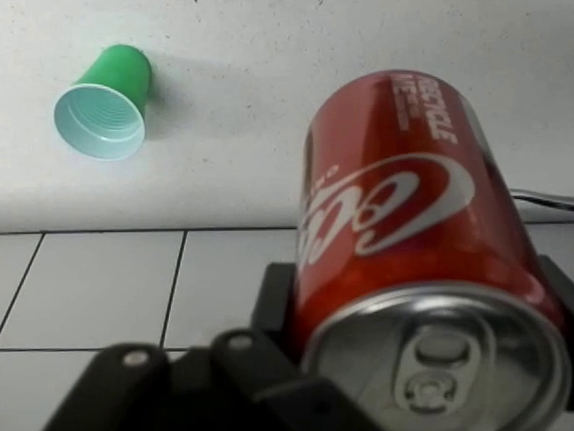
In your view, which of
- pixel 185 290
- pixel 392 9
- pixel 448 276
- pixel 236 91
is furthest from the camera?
pixel 185 290

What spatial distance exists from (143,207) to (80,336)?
0.20m

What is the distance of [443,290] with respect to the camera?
12.1cm

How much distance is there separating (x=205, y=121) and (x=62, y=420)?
2.290ft

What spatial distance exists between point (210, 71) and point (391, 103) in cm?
58.3

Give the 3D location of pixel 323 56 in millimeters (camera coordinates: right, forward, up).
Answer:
(40, 713, 173)

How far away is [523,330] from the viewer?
12.3 centimetres

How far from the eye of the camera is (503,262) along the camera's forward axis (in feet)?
0.41

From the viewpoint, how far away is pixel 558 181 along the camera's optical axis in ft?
2.65

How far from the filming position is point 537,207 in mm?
841

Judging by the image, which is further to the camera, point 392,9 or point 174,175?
point 174,175

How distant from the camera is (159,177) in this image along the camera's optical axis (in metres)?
0.84

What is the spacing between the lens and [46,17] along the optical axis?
0.70 meters

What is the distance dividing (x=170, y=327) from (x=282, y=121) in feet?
0.92

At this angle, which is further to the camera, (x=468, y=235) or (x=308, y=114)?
(x=308, y=114)

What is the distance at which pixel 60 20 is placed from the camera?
0.70m

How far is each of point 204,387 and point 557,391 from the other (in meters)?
0.07

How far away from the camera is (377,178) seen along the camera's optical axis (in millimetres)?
148

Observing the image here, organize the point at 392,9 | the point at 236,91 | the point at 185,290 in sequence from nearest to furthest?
the point at 392,9, the point at 236,91, the point at 185,290

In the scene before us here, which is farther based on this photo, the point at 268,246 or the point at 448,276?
the point at 268,246

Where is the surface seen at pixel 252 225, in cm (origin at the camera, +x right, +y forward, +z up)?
(-4.7, 88.9, -1.4)

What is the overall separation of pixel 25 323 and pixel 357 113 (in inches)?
28.21

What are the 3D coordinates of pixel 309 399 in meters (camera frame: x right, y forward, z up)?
(0.003, 0.097, -0.028)
